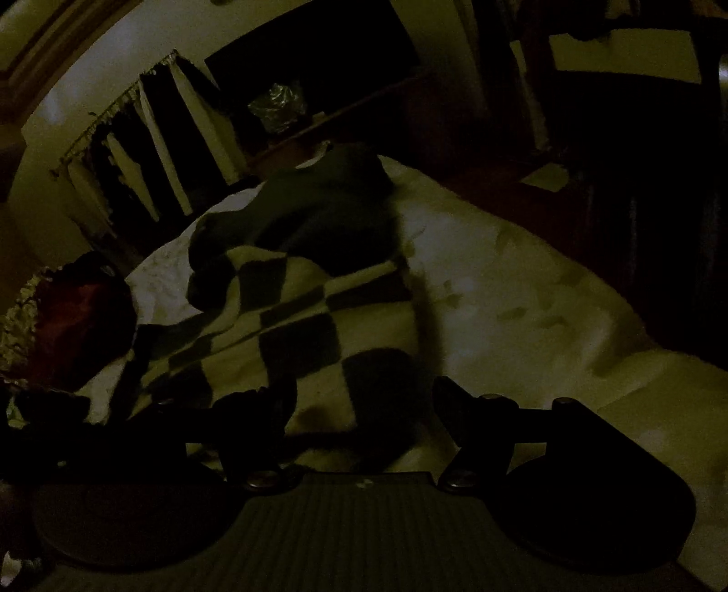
range to the dark red cushion near x=77, y=328 (cm) = 51
the dark garment near x=319, y=210 camera distance (cm) = 32
depth reading for point x=426, y=423 (cm) = 17
measured depth of point x=542, y=126 (cm) = 76
camera-nearest of point x=87, y=203 and point x=443, y=303 = point x=443, y=303
point x=464, y=188 depth (from camera) (cm) = 156
distance from camera to point x=539, y=219 (cm) = 113
lens-to-point x=213, y=143 distance (cm) = 159
